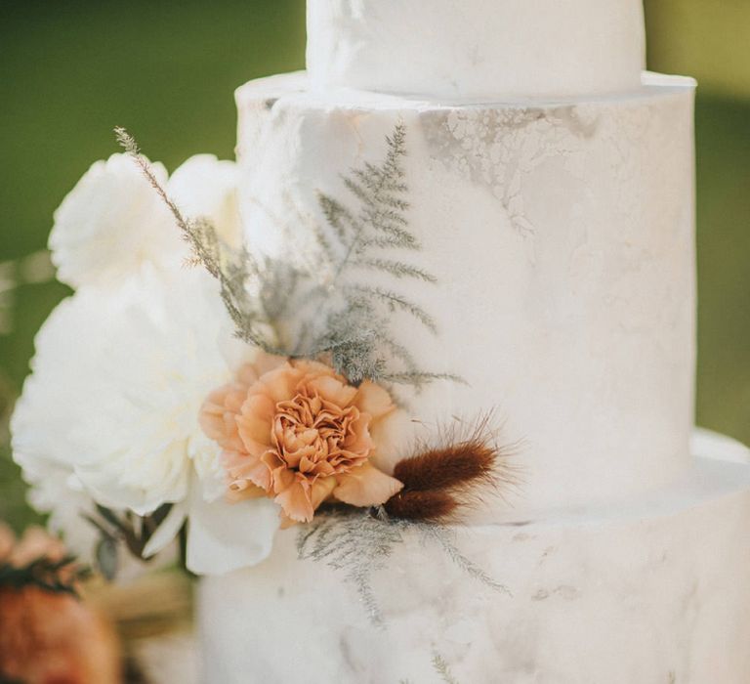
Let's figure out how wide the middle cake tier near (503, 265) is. 16.2 centimetres.
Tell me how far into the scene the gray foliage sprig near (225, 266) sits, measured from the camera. 58.6 centimetres.
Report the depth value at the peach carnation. 55.3 centimetres.
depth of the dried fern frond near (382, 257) 56.5 centimetres.
